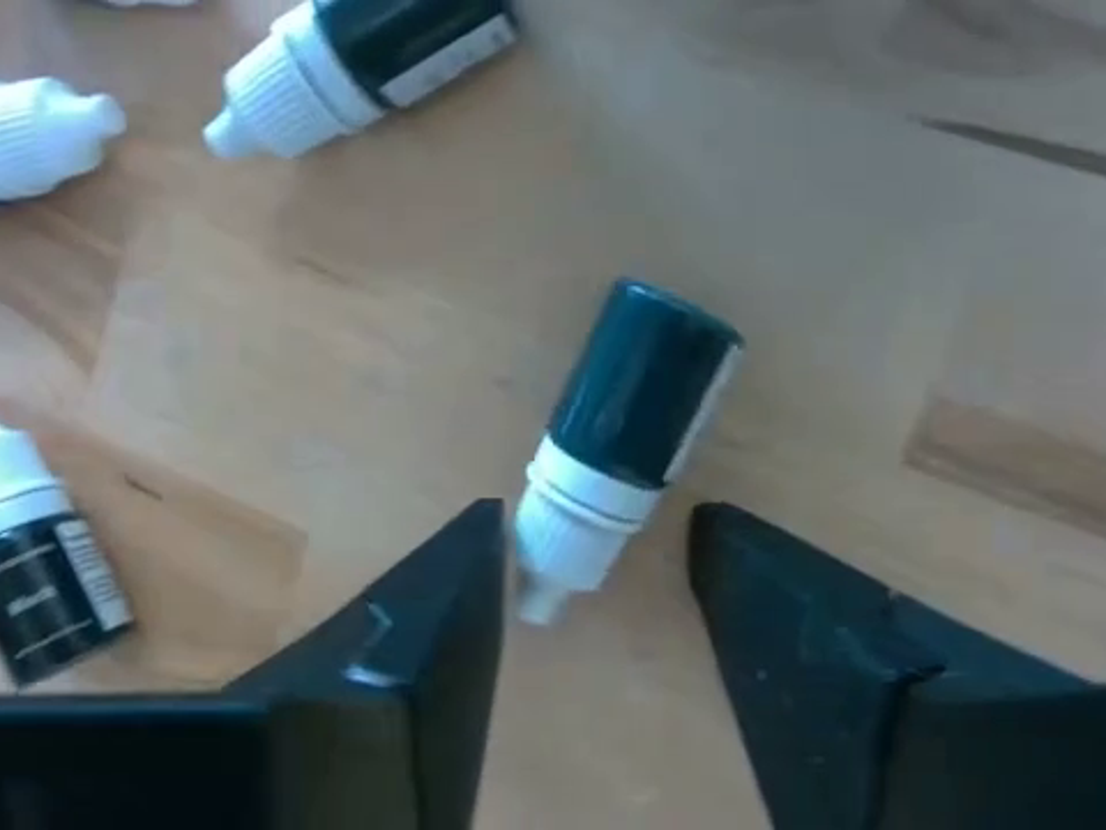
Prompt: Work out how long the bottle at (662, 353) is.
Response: 5.0 cm.

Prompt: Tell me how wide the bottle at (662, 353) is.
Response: 1.7 cm.

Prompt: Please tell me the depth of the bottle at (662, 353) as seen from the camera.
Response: 9.4 cm.

